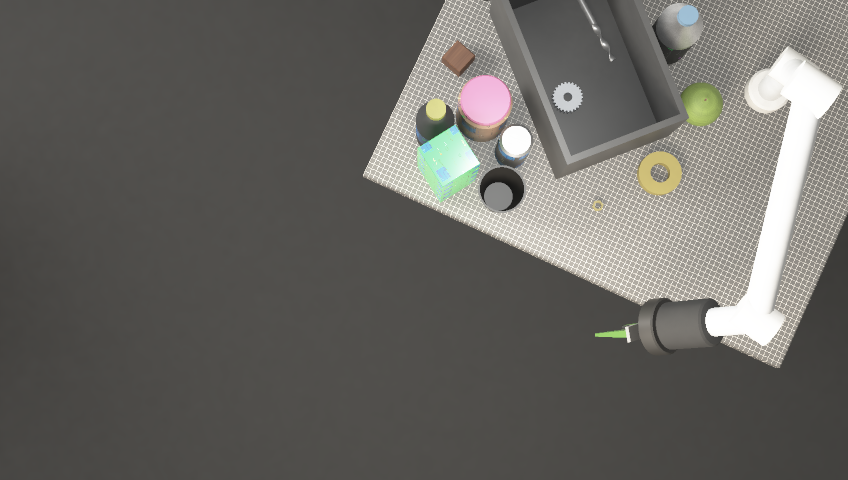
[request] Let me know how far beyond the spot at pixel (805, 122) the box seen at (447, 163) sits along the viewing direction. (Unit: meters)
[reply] 0.26 metres
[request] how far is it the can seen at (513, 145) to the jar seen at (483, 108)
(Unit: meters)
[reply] 0.07 metres
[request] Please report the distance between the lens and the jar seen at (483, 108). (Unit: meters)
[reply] 2.05 metres
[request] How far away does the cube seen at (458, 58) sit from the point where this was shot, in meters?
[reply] 2.17 metres
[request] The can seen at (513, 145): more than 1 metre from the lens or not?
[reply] yes
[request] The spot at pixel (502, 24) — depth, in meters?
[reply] 2.12 metres
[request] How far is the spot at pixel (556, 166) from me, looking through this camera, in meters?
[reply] 2.13 metres
